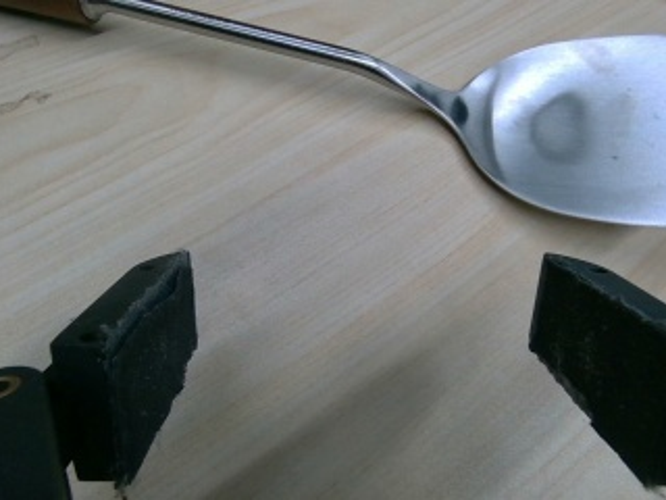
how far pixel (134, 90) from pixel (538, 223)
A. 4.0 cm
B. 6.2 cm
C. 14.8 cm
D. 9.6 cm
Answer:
C
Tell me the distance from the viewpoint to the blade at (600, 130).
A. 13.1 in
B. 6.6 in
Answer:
B
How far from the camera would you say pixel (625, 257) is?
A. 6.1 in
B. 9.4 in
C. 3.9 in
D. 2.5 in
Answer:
A
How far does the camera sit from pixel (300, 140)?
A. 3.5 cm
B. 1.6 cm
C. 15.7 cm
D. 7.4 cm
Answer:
C
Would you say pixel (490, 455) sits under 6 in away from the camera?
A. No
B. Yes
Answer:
B
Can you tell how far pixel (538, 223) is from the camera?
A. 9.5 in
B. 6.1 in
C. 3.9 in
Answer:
B
